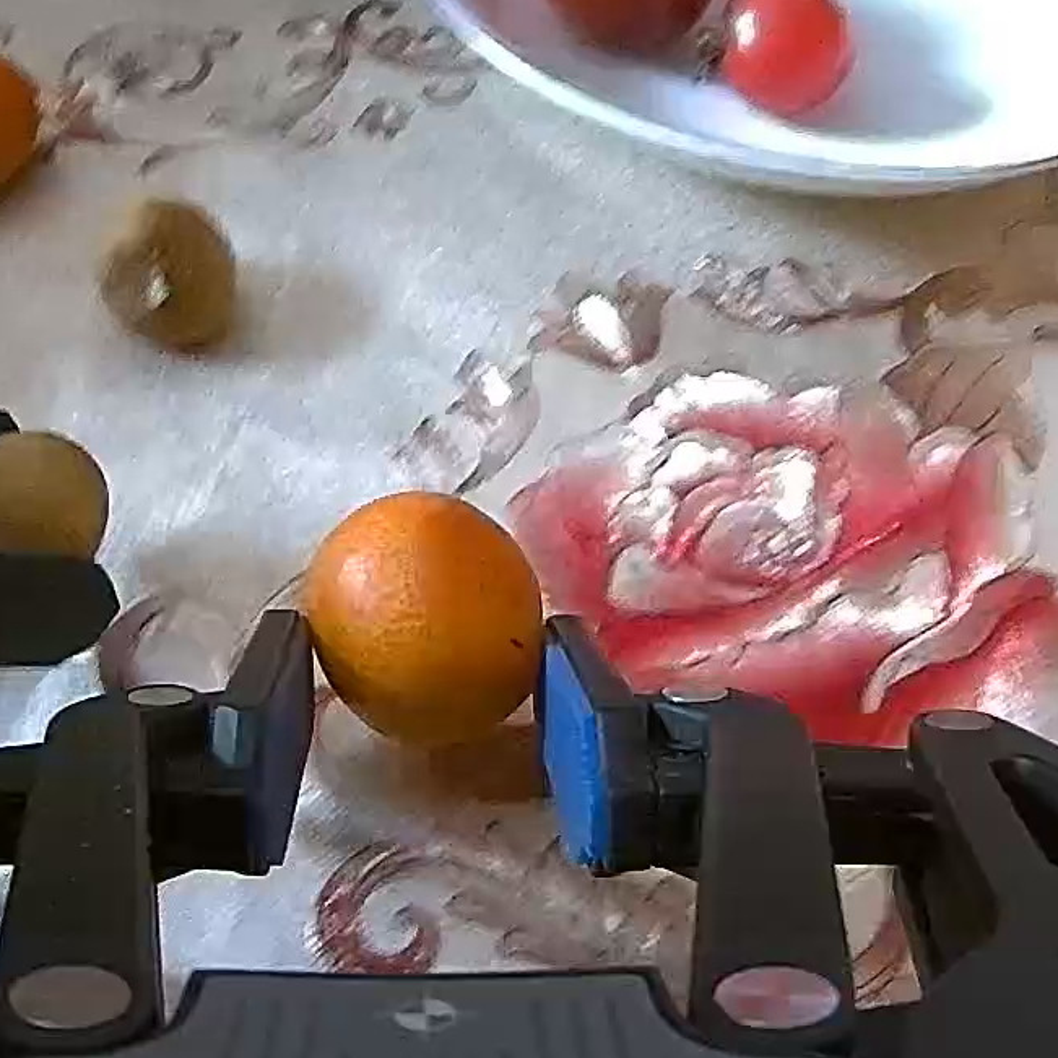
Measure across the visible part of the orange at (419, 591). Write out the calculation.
Actual size ≈ 3.1 cm
Edges: (388, 495), (466, 738)
Size in the image = sqrt((466 - 388)^2 + (738 - 495)^2) = 255 px
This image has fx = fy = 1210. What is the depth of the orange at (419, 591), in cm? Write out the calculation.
Distance = focal length * actual size / size in the image = 1210 * 3.1 / 255 = 14.7 cm
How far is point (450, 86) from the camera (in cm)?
27.3
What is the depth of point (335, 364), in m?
0.225
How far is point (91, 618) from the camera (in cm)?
16.5
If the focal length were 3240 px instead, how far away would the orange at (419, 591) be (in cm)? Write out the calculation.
Distance = focal length * actual size / size in the image = 3240 * 3.1 / 255 = 39.4 cm
